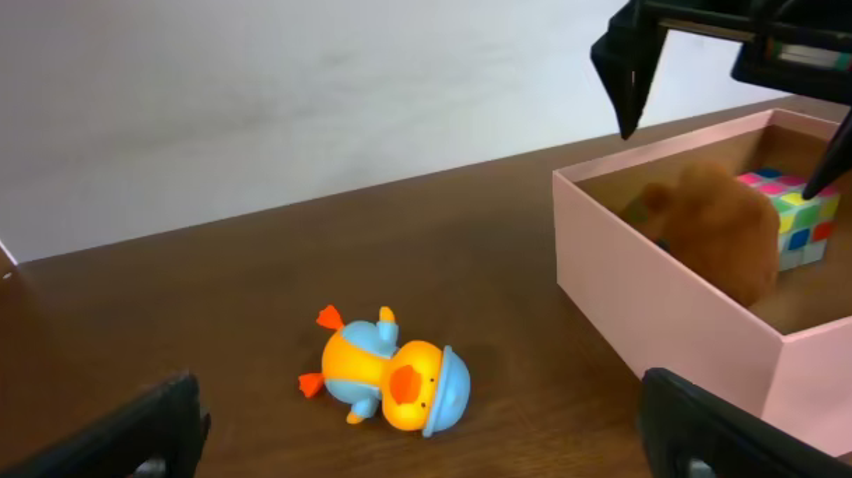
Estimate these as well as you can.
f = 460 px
gripper nearer the box at column 777, row 354 vs the colourful puzzle cube at column 805, row 214	The box.
